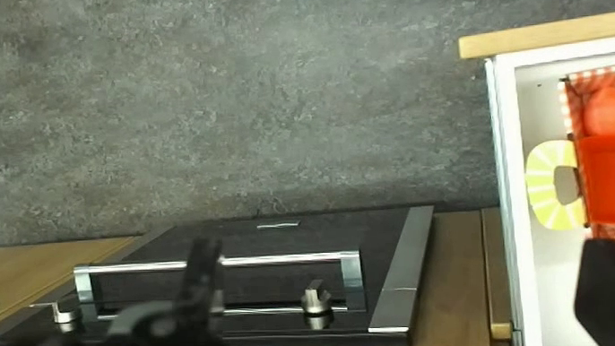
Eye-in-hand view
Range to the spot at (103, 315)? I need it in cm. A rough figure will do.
104 cm, roughly.
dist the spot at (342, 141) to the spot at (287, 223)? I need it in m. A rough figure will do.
Somewhere around 0.28 m.
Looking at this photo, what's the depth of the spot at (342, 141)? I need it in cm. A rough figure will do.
It's roughly 153 cm from the lens.
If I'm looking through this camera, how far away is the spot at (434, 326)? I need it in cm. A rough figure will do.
It's about 78 cm away.
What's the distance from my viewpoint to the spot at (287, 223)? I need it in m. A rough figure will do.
About 1.35 m.
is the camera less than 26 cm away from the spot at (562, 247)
No.
